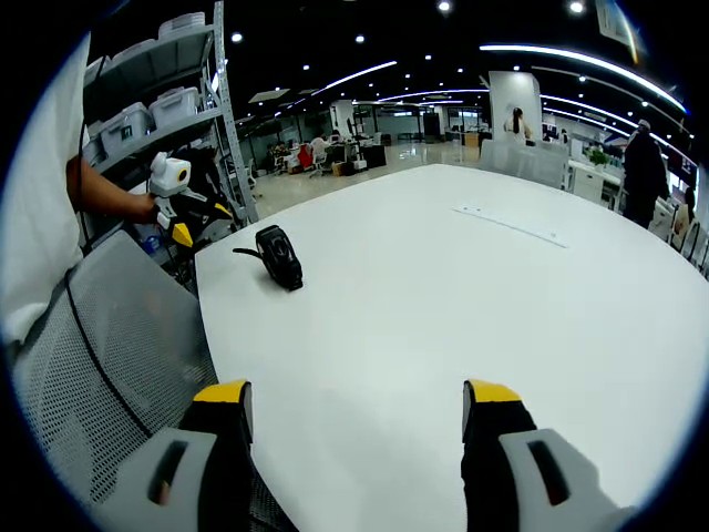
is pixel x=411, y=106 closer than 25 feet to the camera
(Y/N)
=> Y.
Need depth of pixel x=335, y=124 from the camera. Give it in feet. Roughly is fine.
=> 18
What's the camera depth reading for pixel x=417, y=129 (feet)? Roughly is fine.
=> 18
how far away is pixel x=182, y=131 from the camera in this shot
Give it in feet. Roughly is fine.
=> 2
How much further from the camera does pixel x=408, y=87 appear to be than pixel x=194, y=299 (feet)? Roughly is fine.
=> 15
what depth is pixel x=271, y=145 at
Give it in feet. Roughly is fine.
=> 17
